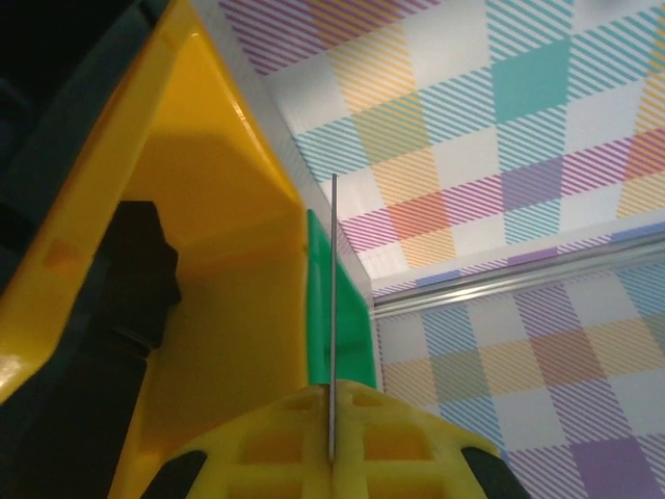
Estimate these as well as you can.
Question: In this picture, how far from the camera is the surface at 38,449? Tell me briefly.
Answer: Around 129 mm.

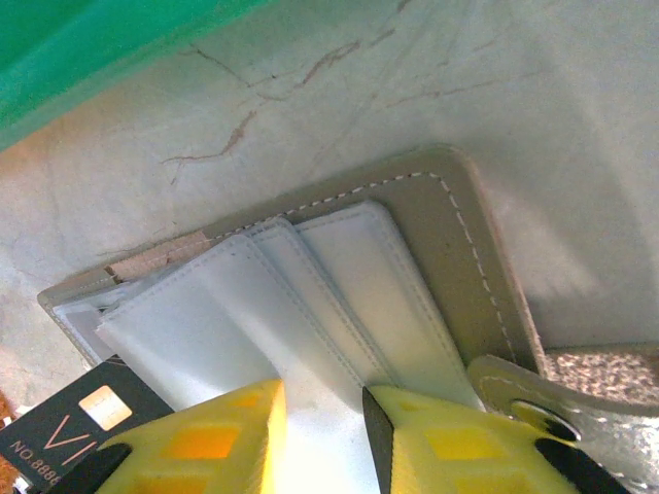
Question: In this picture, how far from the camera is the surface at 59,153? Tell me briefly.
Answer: Around 103 mm.

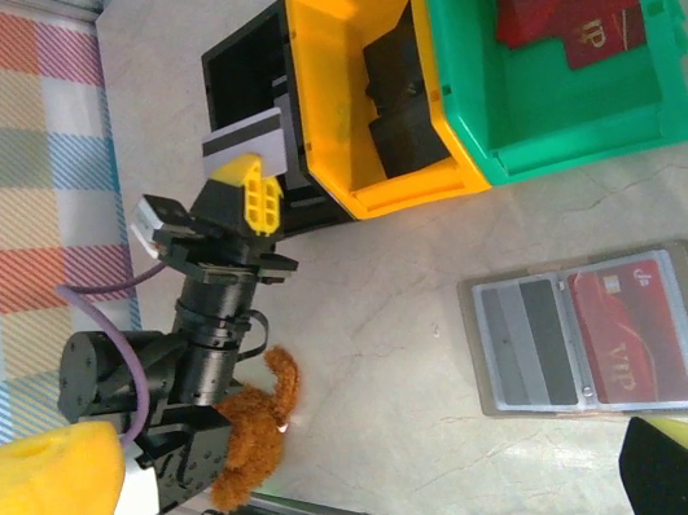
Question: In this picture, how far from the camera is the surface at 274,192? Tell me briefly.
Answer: Around 408 mm.

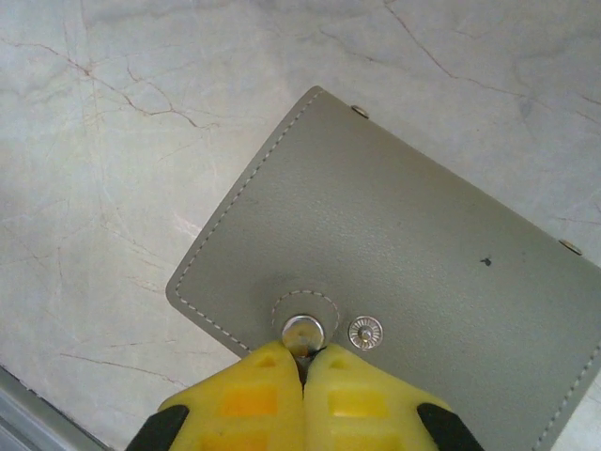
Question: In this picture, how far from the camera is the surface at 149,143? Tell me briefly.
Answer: Around 142 mm.

